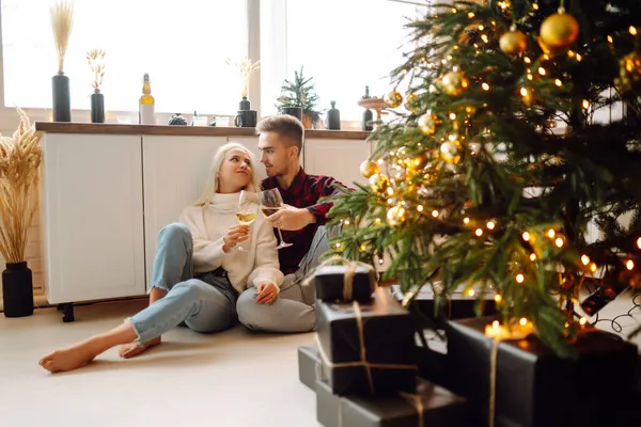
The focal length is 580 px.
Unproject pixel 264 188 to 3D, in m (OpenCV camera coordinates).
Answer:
(-0.25, -0.11, 2.62)

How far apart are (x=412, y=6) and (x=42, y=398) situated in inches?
135

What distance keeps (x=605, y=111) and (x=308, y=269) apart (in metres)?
1.99

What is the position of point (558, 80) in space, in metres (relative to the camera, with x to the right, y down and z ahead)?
(0.56, -0.31, 1.38)

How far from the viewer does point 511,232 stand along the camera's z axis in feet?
4.16

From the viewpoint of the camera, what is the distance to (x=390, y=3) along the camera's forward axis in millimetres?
4016

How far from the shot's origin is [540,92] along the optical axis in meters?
1.33

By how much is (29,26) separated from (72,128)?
2.81 ft

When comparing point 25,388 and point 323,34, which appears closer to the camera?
point 25,388

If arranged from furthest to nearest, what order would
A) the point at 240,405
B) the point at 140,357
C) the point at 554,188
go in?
the point at 140,357 > the point at 240,405 > the point at 554,188

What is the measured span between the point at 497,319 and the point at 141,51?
2.57m

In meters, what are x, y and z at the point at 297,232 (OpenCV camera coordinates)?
(-0.10, 0.08, 2.54)

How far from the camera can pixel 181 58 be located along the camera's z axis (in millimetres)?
3357

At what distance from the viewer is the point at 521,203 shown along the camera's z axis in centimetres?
133

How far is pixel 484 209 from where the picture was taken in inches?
53.0

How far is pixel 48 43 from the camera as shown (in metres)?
3.01

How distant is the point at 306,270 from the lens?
2.45 meters

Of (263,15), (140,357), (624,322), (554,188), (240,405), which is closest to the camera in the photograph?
(554,188)

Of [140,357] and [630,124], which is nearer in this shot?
[630,124]

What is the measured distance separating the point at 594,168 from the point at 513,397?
0.52 meters

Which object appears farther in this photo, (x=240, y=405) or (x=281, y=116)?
(x=281, y=116)

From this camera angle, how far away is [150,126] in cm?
264

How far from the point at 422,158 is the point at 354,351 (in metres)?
0.52
